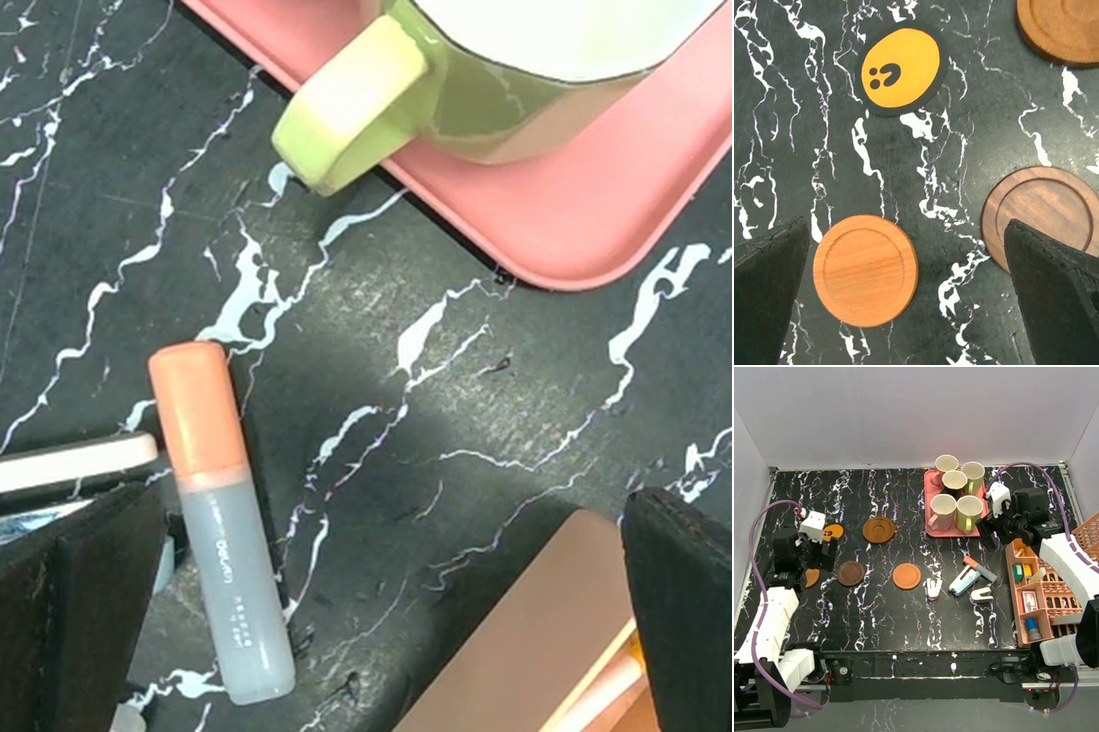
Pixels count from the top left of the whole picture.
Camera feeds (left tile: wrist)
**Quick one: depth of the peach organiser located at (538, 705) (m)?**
0.205 m

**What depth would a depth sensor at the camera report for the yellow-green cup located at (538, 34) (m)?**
0.168 m

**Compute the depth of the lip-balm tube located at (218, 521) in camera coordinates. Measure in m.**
0.263 m

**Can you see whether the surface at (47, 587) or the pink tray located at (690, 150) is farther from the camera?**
the pink tray located at (690, 150)

